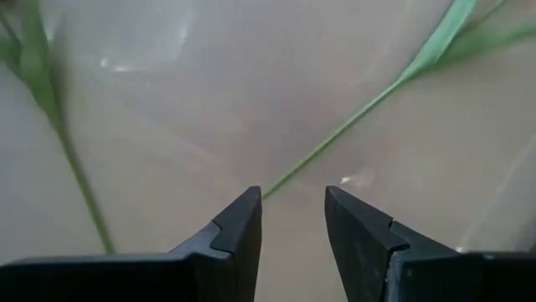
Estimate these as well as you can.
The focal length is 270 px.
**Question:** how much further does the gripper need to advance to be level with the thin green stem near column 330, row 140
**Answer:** 110 millimetres

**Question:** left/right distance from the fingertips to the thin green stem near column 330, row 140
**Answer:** Right by 35 millimetres

